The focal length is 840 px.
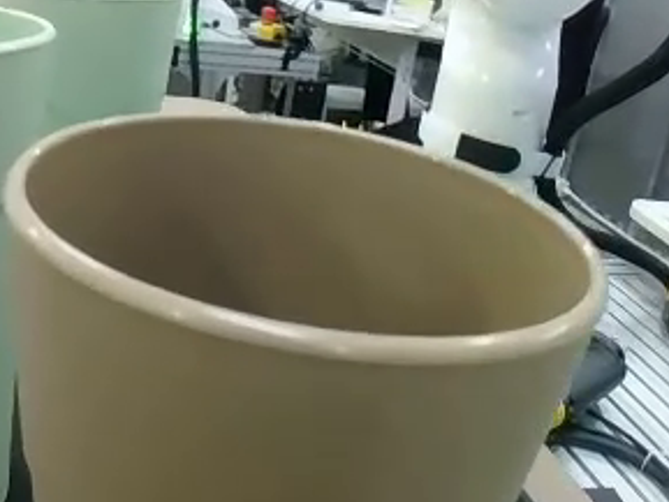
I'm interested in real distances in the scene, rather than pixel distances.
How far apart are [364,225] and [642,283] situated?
0.91 m

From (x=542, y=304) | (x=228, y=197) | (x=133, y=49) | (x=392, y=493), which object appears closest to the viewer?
(x=392, y=493)

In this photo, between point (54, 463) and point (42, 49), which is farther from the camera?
point (42, 49)

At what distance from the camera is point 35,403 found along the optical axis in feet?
0.34

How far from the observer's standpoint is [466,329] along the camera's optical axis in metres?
0.15

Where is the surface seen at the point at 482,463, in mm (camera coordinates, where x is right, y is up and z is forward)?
(18, -25, 97)

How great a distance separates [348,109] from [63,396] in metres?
2.71

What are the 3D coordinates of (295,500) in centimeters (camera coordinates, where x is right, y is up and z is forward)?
(-0.4, -2.8, 9.0)

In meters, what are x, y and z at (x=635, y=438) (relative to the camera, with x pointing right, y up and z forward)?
(0.251, -0.150, 0.654)

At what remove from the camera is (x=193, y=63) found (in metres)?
2.06

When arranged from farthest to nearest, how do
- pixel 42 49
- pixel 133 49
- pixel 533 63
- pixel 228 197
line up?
pixel 533 63
pixel 133 49
pixel 42 49
pixel 228 197

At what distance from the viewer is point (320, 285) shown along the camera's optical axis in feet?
0.54

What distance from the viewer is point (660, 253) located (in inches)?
38.63

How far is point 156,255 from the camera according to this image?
0.503 feet

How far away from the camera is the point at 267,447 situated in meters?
0.09

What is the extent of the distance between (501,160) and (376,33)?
1653 mm

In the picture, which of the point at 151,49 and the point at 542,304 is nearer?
the point at 542,304

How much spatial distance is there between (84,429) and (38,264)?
0.02m

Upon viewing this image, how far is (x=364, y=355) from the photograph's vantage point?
82mm

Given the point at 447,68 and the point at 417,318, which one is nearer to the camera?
the point at 417,318

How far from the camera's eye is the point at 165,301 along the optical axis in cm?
8.3

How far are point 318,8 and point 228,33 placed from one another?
33.1 centimetres
